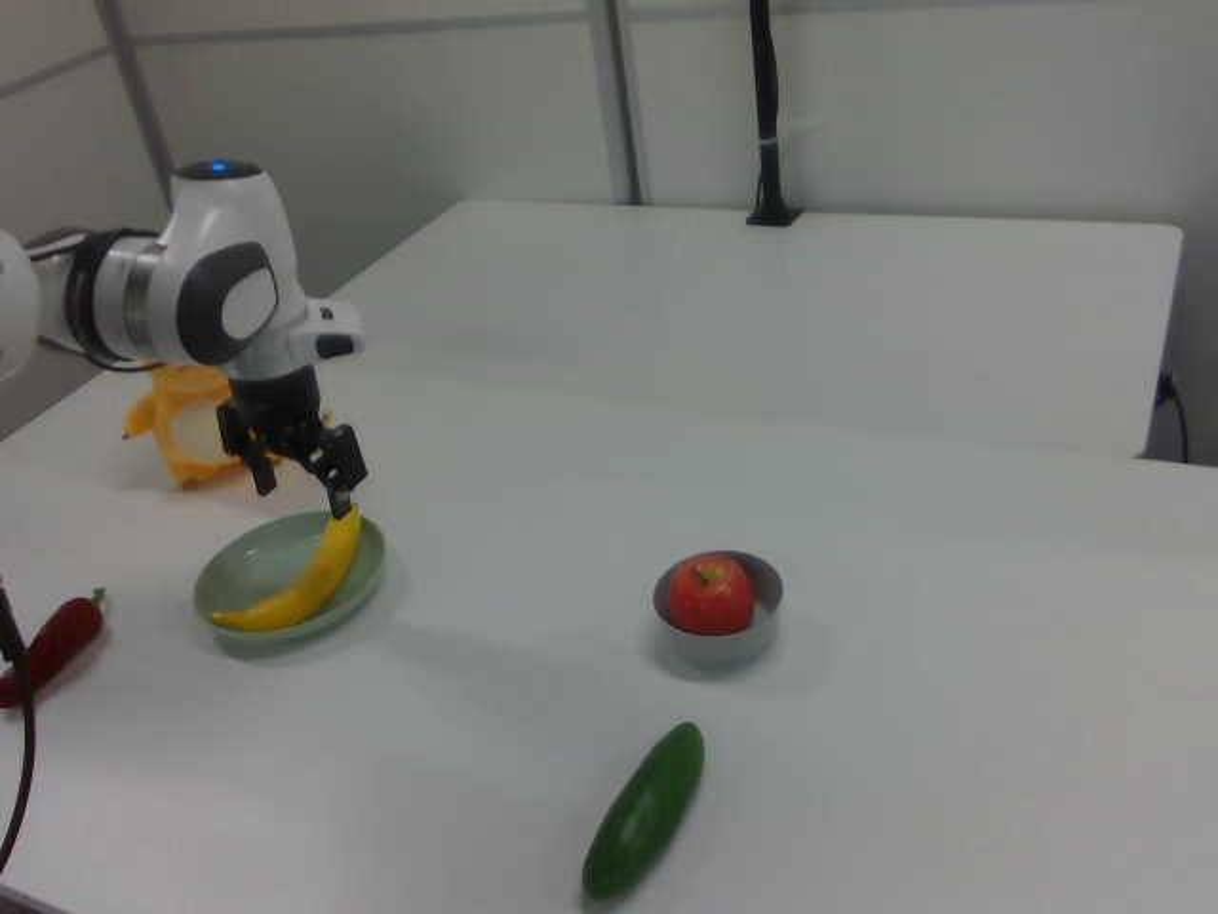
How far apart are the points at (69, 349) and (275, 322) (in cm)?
16.0
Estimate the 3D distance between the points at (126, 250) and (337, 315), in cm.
19.7
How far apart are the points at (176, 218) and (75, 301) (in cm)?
9.9
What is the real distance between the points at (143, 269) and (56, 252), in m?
0.08
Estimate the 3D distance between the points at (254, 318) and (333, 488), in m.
0.22
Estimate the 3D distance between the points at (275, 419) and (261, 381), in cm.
3.6
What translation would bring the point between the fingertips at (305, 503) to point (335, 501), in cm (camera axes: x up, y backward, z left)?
0.3, 3.8, -3.9
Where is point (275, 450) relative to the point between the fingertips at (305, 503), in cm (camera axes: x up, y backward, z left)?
5.2, 4.5, 1.7
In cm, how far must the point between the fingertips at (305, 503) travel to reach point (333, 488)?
7.2
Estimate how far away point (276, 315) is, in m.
0.98
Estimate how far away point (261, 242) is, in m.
0.93
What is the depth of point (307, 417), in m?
1.05
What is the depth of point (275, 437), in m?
1.08
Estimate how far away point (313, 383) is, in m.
1.05
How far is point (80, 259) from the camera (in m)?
0.88
